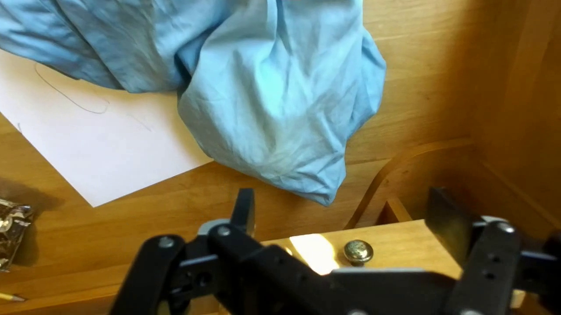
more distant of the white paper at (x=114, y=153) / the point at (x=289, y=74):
the white paper at (x=114, y=153)
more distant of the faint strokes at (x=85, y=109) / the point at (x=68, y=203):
the point at (x=68, y=203)
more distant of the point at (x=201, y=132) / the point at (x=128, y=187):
the point at (x=128, y=187)
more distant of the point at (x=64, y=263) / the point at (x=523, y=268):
the point at (x=64, y=263)
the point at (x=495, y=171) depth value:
0.383 m
